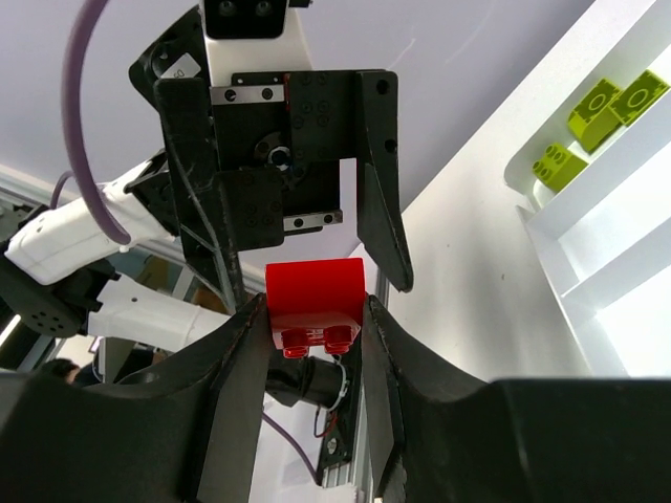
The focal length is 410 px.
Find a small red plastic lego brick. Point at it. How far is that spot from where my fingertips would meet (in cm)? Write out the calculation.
Where the fingertips would meet: pixel (318, 303), depth ~ 14.9 cm
Small red plastic lego brick: pixel (316, 298), depth ~ 13.2 cm
Ahead = object depth - fingertip depth = 13.2 - 14.9 = -1.7 cm
Right of the fingertips ~ 0.0 cm
Down from the fingertips ~ -0.4 cm
Total distance = sqrt(ahead**2 + right**2 + down**2) = sqrt((-1.7)**2 + 0.0**2 + (-0.4)**2) = 1.7 cm
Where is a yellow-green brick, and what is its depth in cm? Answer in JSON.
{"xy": [558, 167], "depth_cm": 33.8}
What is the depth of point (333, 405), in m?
0.559
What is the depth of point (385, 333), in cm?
10.4
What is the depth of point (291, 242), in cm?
82.6
